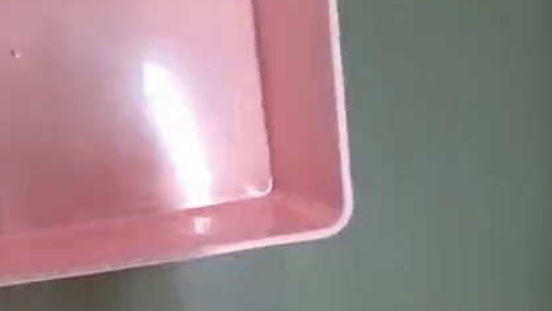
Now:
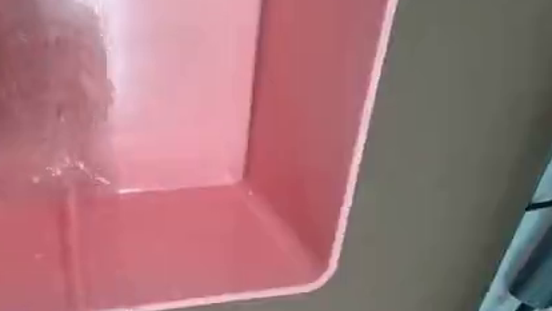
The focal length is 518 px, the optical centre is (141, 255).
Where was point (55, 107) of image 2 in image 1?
[89, 133]
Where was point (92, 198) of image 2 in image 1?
[129, 217]
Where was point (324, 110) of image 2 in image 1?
[309, 59]
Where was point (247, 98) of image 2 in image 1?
[261, 108]
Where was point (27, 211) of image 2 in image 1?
[68, 230]
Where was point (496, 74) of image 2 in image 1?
[518, 62]
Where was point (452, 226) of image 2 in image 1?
[532, 232]
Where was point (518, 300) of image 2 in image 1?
out of view
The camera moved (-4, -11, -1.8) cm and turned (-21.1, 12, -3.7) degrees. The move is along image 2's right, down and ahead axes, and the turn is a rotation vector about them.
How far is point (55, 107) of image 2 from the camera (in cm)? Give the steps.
In image 1: (89, 133)
Lens distortion: small
Corrected for the turn = (89, 133) rotated by (21.1, -12, 3.7) degrees = (-29, -121)
Disparity in y = -121 - 107 = -228 px
Pixels from centre = -121 - 255 = -376 px
Depth = (focal length · move down - pixels from centre · move ahead) / disparity = (518 · (-11) - (-376) · (-1.8)) / (-228) = (-5698 - 676.8) / (-228) = -6374.8 / (-228) = 28.0 cm
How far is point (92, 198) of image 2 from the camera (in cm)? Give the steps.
In image 1: (129, 217)
Lens distortion: small
Corrected for the turn = (129, 217) rotated by (21.1, -12, 3.7) degrees = (20, 1)
Disparity in y = 1 - 198 = -197 px
Pixels from centre = 1 - 255 = -254 px
Depth = (focal length · move down - pixels from centre · move ahead) / disparity = (518 · (-11) - (-254) · (-1.8)) / (-197) = (-5698 - 457.2) / (-197) = -6155.2 / (-197) = 31.2 cm
